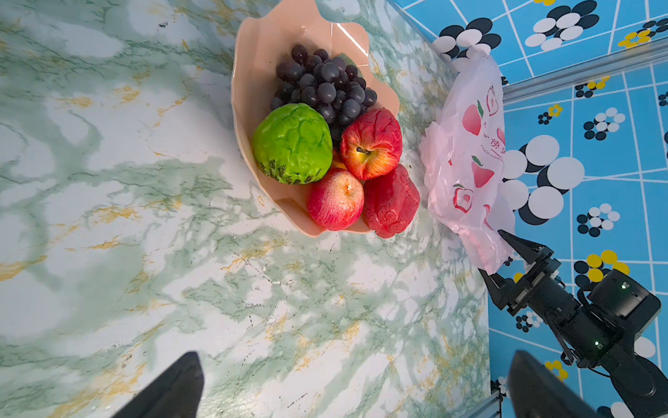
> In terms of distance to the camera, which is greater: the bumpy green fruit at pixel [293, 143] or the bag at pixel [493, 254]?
the bag
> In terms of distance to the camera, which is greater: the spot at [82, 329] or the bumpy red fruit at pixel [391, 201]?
the bumpy red fruit at pixel [391, 201]
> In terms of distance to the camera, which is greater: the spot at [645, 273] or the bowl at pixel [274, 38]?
the spot at [645, 273]
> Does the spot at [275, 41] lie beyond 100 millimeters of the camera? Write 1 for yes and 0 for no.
1
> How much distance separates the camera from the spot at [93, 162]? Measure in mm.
~250 millimeters
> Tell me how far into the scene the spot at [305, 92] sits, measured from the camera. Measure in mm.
~306 millimeters
